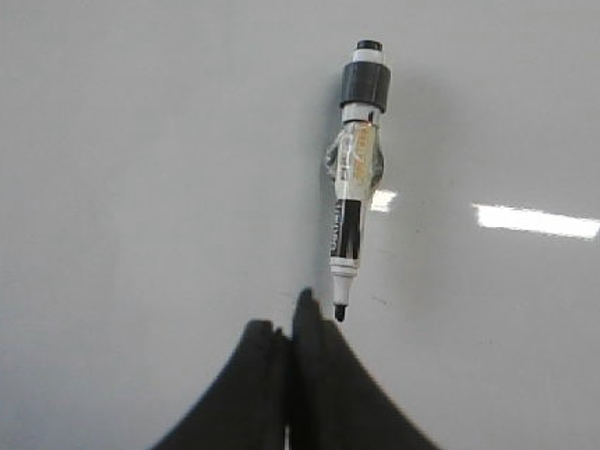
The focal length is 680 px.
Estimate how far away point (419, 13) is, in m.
0.36
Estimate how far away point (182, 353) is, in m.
0.35
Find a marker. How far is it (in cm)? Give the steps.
Pixel: (356, 176)
Edges: (343, 320), (363, 40)
Size in pixels = sqrt((363 - 343)**2 + (320 - 40)**2) = 281 px
Physical size ~ 13.8 cm
Distance from the camera = focal length * physical size / size in pixels = 680 * 13.8 / 281 = 33.4 cm
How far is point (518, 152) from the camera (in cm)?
35.7
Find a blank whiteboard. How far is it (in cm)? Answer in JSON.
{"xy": [57, 188], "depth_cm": 36.0}
